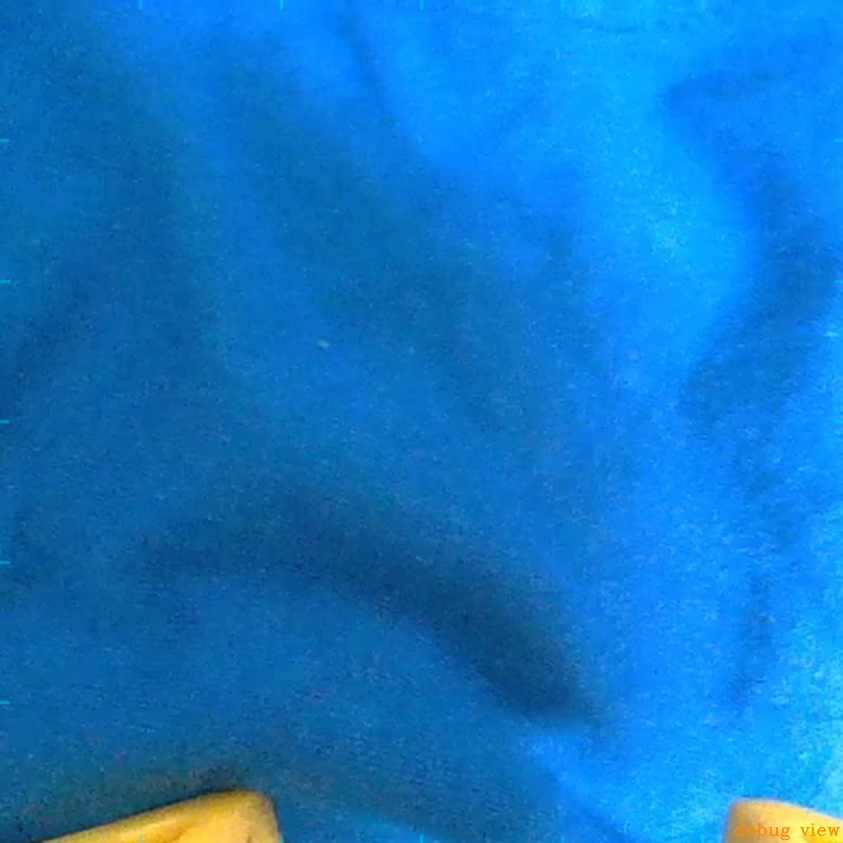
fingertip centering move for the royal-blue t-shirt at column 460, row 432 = 0 cm left, 4 cm up
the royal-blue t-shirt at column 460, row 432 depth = 9 cm
